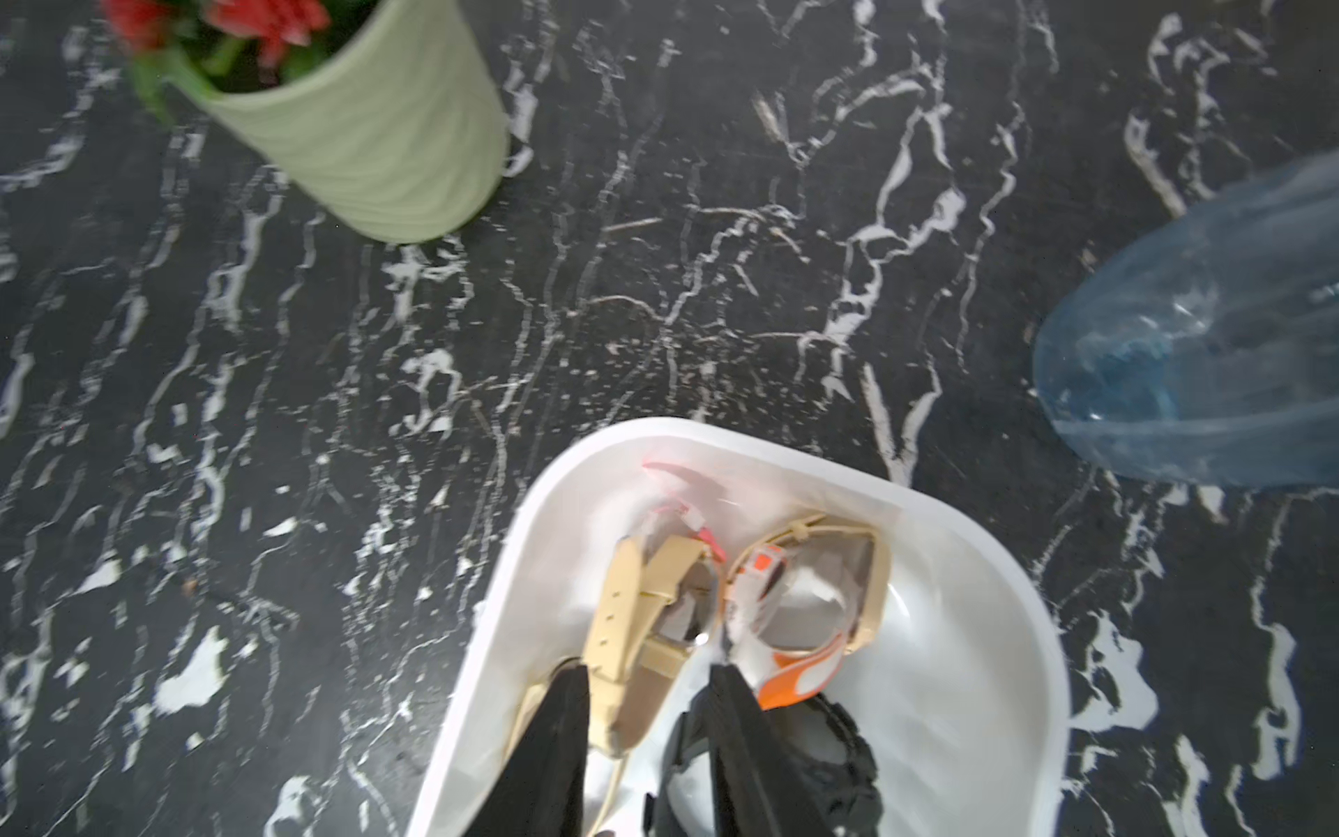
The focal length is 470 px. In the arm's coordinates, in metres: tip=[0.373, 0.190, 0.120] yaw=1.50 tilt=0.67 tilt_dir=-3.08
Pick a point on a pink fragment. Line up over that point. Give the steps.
Pink fragment: pixel (705, 536)
Spot straight below the gripper: (689, 615)
Gap right in the picture ≈ 0.006 m
Gap up in the picture ≈ 0.027 m
Picture right, in the arm's axes = (cos(yaw), sin(yaw)) = (cos(1.50), sin(1.50)) = (0.071, 0.997)
Picture up, in the arm's axes = (-sin(yaw), cos(yaw)) = (-0.997, 0.071)
Move = gap right × picture right + gap up × picture up = 0.006 × (0.071, 0.997) + 0.027 × (-0.997, 0.071) = (-0.026, 0.008) m
New position = tip + move = (0.373, 0.190) + (-0.026, 0.008) = (0.347, 0.198) m
Length of the move = √((-0.026)² + 0.008²) = 0.027 m
Lined up before moving (within 0.02 m)? 0.027 ≥ 0.02, so no
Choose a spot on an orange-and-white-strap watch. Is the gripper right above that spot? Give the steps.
Orange-and-white-strap watch: pixel (790, 670)
Spot straight below the gripper: (689, 615)
Gap right in the picture ≈ 0.035 m
Gap up in the picture ≈ -0.014 m
Picture right, in the arm's axes = (cos(yaw), sin(yaw)) = (cos(1.50), sin(1.50)) = (0.071, 0.997)
Picture up, in the arm's axes = (-sin(yaw), cos(yaw)) = (-0.997, 0.071)
Move = gap right × picture right + gap up × picture up = 0.035 × (0.071, 0.997) + (-0.014) × (-0.997, 0.071) = (0.016, 0.034) m
New position = tip + move = (0.373, 0.190) + (0.016, 0.034) = (0.389, 0.224) m
Length of the move = √(0.016² + 0.034²) = 0.038 m
Lined up (within 0.02 m)? 0.038 ≥ 0.02, so no
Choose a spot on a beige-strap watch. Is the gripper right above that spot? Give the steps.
Beige-strap watch: pixel (623, 616)
Spot straight below the gripper: (689, 615)
Gap right in the picture ≈ -0.019 m
Gap up in the picture ≈ 0.005 m
Picture right, in the arm's axes = (cos(yaw), sin(yaw)) = (cos(1.50), sin(1.50)) = (0.071, 0.997)
Picture up, in the arm's axes = (-sin(yaw), cos(yaw)) = (-0.997, 0.071)
Move = gap right × picture right + gap up × picture up = -0.019 × (0.071, 0.997) + 0.005 × (-0.997, 0.071) = (-0.006, -0.019) m
New position = tip + move = (0.373, 0.190) + (-0.006, -0.019) = (0.367, 0.171) m
Length of the move = √((-0.006)² + (-0.019)²) = 0.01992 m
Lined up (within 0.02 m)? 0.01992 < 0.02, so yes
